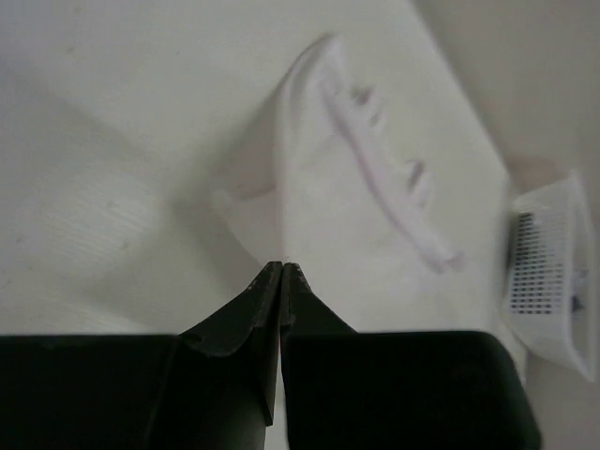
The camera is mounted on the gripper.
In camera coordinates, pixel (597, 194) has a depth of 75.9 centimetres.
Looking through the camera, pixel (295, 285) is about 11.4 centimetres away.
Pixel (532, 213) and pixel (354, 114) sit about 53.4 centimetres from each other.
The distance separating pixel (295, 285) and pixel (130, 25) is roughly 20.5 centimetres.
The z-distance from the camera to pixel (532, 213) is 70.5 centimetres.
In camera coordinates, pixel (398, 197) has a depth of 41.6 centimetres.
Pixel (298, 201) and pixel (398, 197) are 15.9 centimetres apart.
